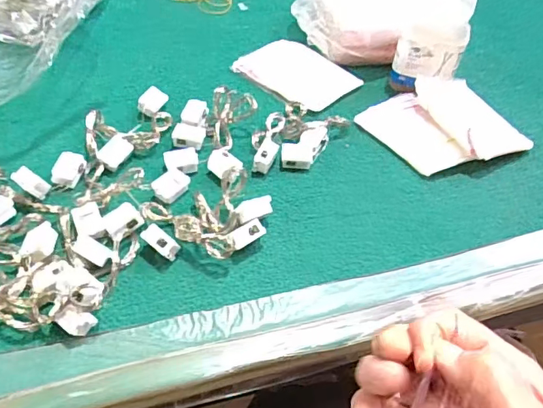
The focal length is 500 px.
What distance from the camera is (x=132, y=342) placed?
336mm

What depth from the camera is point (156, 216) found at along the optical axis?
0.391 metres

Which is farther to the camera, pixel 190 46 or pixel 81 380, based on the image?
pixel 190 46

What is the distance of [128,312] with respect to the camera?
0.348m

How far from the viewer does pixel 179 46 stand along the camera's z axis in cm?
56.7

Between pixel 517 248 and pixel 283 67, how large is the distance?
29.2cm

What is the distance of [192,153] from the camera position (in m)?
0.435

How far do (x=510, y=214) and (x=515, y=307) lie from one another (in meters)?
0.088

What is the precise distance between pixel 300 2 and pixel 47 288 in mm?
423

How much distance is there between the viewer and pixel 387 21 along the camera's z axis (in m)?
0.511

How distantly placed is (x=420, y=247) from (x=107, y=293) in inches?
9.52

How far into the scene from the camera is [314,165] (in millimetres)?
450

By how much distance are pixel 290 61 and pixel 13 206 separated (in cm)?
30.9

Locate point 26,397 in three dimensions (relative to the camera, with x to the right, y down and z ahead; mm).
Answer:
(-153, 121, 310)

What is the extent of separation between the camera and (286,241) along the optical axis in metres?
0.394

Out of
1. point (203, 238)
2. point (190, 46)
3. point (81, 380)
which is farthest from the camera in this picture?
point (190, 46)

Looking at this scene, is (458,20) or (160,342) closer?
(160,342)

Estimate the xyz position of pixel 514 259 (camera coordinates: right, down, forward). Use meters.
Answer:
(0.192, 0.044, 0.392)

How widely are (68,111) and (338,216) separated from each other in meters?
0.279

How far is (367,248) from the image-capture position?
39.4 cm

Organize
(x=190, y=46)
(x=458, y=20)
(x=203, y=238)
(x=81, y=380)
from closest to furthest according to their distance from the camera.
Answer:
(x=81, y=380)
(x=203, y=238)
(x=458, y=20)
(x=190, y=46)

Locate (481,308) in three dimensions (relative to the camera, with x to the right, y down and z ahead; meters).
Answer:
(0.156, 0.077, 0.368)

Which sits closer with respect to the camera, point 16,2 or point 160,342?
point 160,342
